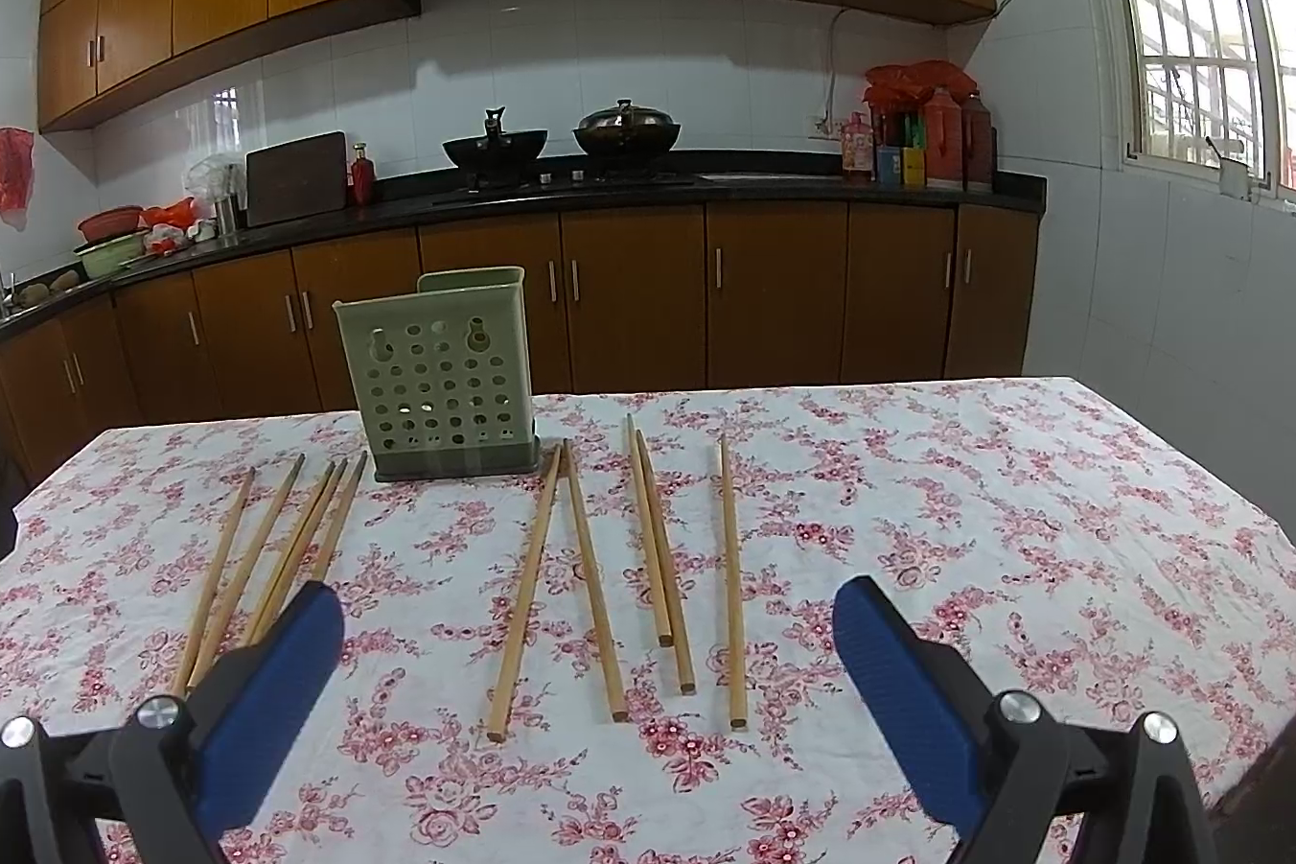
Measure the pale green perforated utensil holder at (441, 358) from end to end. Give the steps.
Actual span ≈ 15.4 cm
Edge pixels: (427, 274), (444, 477)
Apparent span = √((444 - 427)² + (477 - 274)²) = 204 px
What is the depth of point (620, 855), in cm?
17.3
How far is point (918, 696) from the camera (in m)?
0.08
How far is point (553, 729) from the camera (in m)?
0.23
